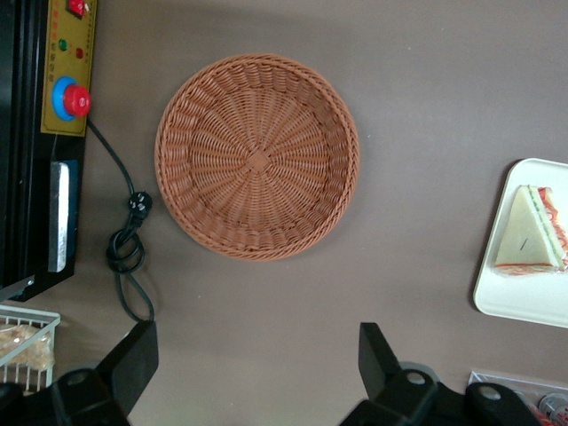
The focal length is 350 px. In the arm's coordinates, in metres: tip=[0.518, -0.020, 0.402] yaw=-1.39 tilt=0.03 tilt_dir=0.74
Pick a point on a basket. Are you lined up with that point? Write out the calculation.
Basket: pixel (257, 157)
Where the gripper would land: (281, 216)
Offset right in the picture ≈ -0.035 m
Offset up in the picture ≈ 0.093 m
Picture right, in the arm's axes = (cos(yaw), sin(yaw)) = (cos(-1.39), sin(-1.39)) = (0.180, -0.984)
Picture up, in the arm's axes = (-sin(yaw), cos(yaw)) = (0.984, 0.180)
Move = offset right · picture right + offset up · picture up = -0.035 · (0.180, -0.984) + 0.093 · (0.984, 0.180) = (0.085, 0.051) m
Goal = tip + move = (0.518, -0.020) + (0.085, 0.051) = (0.603, 0.031) m
Distance to move = √(0.085² + 0.051²) = 0.099 m
Lined up (within 0.02 m)? 0.099 ≥ 0.02, so no
